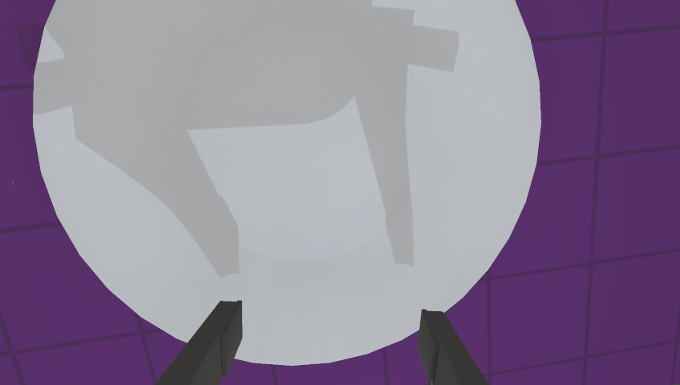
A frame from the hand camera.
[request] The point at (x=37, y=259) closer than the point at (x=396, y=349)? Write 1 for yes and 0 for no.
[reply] 1
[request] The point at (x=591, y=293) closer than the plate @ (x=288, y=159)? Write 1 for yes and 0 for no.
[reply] 0
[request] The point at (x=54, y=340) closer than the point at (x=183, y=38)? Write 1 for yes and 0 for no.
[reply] 0
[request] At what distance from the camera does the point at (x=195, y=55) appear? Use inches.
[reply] 5.6 inches.
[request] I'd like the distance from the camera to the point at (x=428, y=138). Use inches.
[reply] 6.3 inches.
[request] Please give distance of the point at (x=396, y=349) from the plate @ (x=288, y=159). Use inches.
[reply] 4.2 inches.
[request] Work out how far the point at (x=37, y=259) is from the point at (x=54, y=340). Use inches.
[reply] 1.5 inches.
